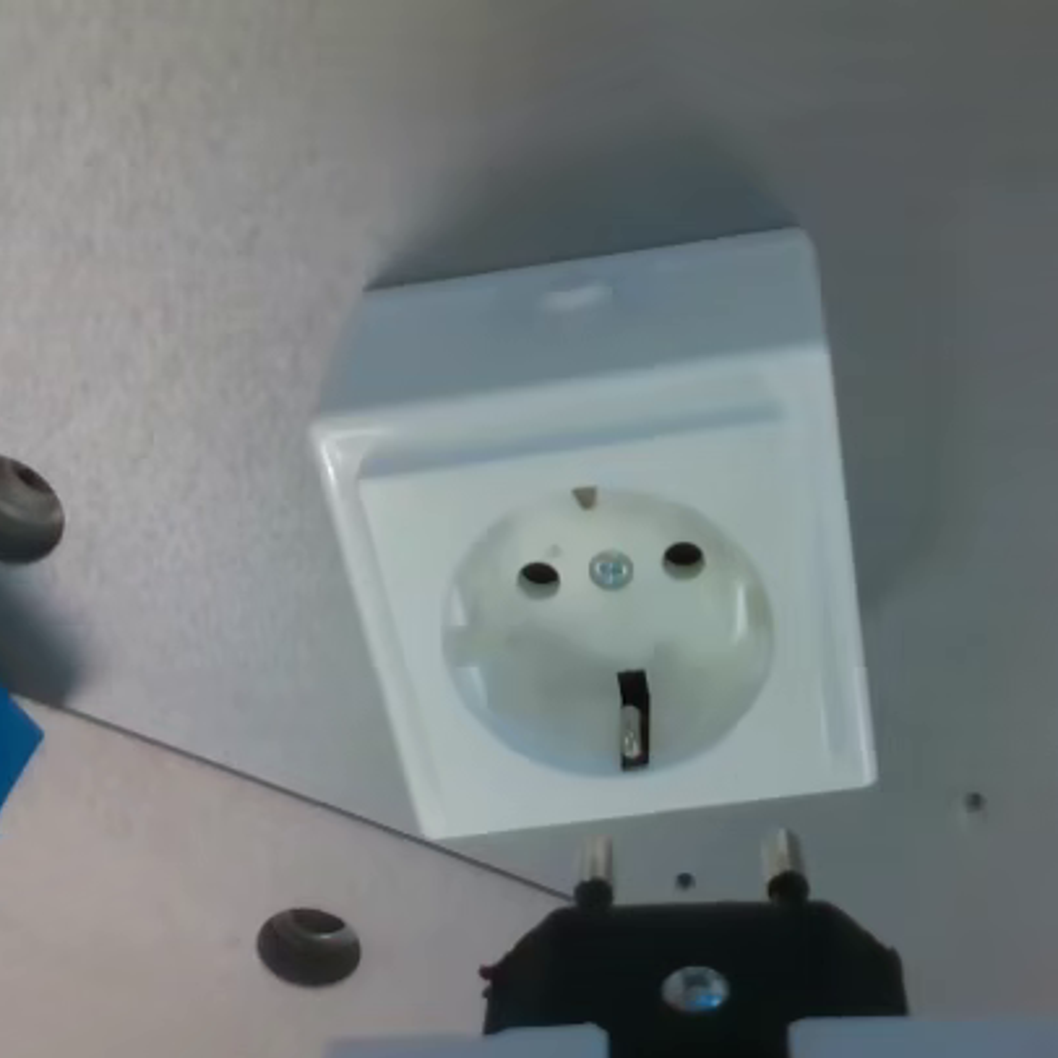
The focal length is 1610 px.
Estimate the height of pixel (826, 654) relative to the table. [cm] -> It's 4.9 cm up.
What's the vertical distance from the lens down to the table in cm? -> The camera is at 21.6 cm.
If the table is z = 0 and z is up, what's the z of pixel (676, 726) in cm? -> Its height is 4.4 cm.
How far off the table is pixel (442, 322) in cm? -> Its height is 1.7 cm.
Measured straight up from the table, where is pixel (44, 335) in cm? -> Its height is 0.0 cm.
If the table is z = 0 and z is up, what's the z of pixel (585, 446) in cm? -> Its height is 4.8 cm.
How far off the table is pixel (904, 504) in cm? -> It's 0.0 cm up.
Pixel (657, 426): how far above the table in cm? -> Its height is 4.8 cm.
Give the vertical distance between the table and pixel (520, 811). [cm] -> It's 4.8 cm up.
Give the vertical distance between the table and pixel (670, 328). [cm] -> It's 3.2 cm up.
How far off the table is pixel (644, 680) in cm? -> Its height is 3.5 cm.
